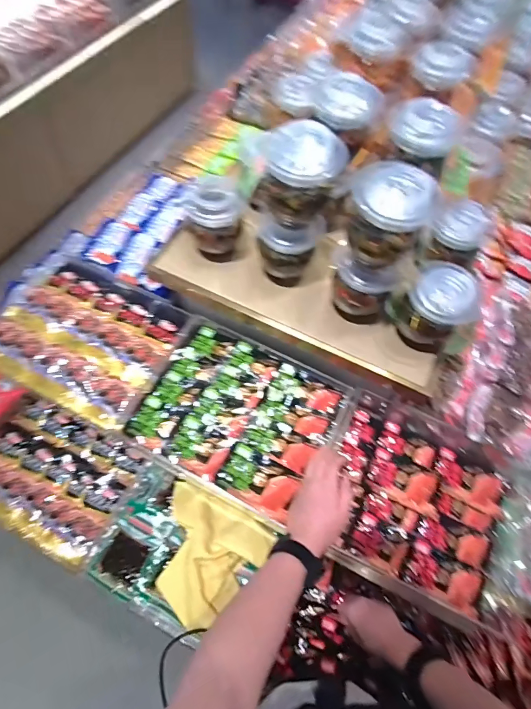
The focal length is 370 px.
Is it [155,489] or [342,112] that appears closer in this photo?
[342,112]

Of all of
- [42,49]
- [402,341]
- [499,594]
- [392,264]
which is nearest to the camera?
[392,264]

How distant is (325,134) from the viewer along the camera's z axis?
0.41 meters

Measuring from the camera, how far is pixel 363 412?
633 mm

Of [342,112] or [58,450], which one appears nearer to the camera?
[342,112]

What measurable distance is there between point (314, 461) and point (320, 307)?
22.8 cm

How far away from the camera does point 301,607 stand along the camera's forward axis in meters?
0.60

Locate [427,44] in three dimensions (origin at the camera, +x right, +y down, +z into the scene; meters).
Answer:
(0.235, -0.449, 0.530)

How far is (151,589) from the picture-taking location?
2.017 feet

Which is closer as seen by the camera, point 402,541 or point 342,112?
point 342,112

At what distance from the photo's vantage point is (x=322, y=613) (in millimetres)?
592

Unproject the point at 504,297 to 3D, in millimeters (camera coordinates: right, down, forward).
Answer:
(432, -104, 664)

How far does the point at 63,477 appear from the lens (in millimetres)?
691

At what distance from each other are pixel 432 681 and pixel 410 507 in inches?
8.26

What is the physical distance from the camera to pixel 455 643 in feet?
1.92

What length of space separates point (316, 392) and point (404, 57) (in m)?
0.54

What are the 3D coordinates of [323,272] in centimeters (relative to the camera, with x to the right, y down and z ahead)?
(9.1, -12.8, 57.6)

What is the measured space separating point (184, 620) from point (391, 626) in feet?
1.04

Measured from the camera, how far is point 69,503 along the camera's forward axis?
67.8cm

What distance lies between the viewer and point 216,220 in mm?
568

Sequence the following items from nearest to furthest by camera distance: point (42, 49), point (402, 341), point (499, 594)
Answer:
point (402, 341)
point (499, 594)
point (42, 49)

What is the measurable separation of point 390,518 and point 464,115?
65.5 cm

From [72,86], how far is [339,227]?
1810 mm
